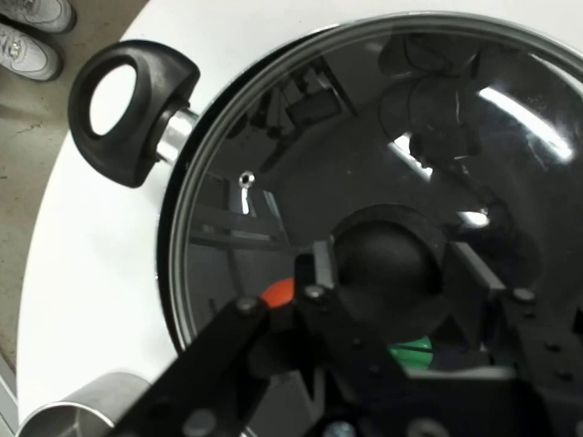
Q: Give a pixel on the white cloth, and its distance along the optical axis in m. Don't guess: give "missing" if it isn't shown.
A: missing
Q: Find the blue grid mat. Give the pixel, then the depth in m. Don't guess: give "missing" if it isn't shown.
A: missing
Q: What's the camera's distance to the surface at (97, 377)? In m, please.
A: 0.374 metres
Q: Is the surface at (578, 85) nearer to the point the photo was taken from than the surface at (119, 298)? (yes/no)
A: Yes
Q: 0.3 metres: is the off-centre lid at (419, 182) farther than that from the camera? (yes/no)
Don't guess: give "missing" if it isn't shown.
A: No
